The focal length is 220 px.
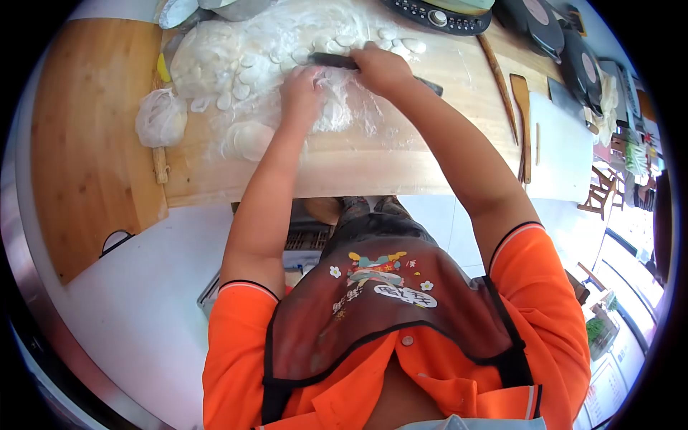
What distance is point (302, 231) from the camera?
49.04 inches

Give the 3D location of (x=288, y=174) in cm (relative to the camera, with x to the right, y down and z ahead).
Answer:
(-6.9, -7.6, 32.0)

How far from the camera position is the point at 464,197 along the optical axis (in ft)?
0.857

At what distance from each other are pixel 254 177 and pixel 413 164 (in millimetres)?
314

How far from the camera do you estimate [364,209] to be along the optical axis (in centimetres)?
109.0

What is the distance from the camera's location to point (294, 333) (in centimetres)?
20.1

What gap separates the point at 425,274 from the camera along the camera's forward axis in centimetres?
26.5

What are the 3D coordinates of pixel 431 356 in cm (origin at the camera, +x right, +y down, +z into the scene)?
(8.8, 11.9, 16.0)

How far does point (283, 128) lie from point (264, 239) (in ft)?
0.589

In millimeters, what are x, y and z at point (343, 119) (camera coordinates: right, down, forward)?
(18, -209, 401)

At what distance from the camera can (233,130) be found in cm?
41.3

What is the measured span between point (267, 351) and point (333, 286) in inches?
4.67

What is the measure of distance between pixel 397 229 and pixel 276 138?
0.326 metres

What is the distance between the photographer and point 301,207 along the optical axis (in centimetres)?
112.9

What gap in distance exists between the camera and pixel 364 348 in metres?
0.159

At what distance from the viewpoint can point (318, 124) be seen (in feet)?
1.332
